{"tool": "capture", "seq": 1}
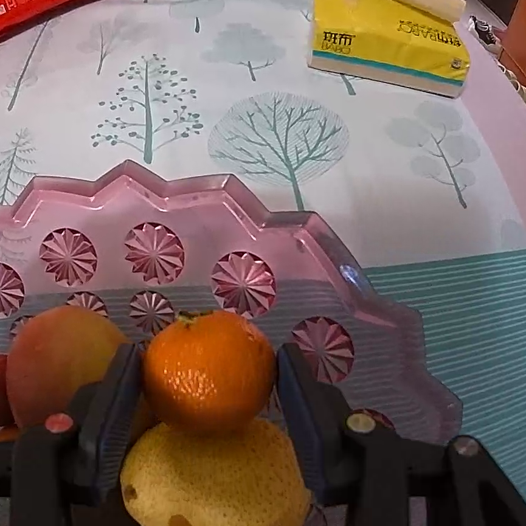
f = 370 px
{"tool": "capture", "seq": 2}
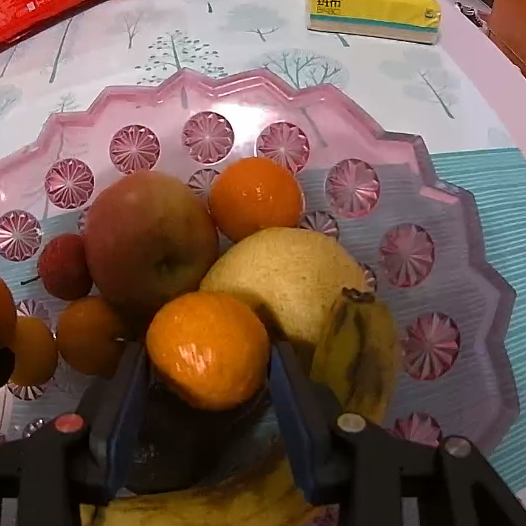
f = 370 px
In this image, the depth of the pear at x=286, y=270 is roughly 132 millimeters.
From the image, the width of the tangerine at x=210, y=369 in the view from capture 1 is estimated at 41 millimeters.
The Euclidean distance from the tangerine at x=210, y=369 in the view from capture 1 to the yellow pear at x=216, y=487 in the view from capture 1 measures 41 millimeters.
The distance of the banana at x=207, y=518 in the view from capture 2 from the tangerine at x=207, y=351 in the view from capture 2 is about 61 millimeters.
